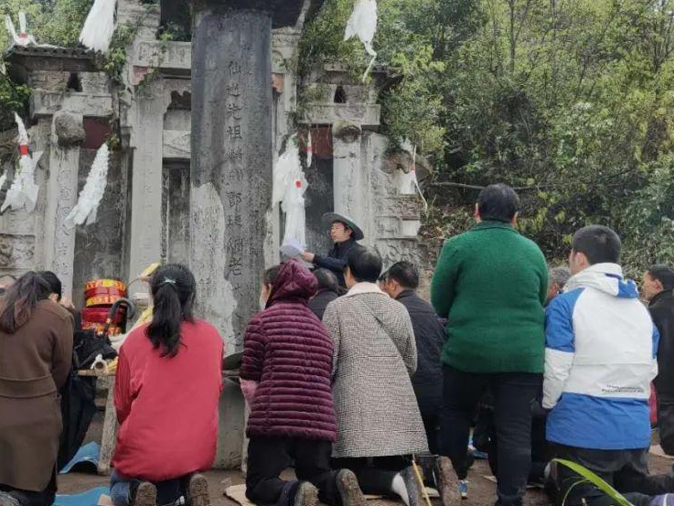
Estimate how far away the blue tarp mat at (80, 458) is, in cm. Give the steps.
Edge pixels: (60, 470), (96, 470)
Actual size: about 27.1 cm
Size in the image = 96 - 60 = 36 px
Focal length: about 730 px
Distance = focal length * actual size / size in the image = 730 * 27.1 / 36 = 549.5 cm
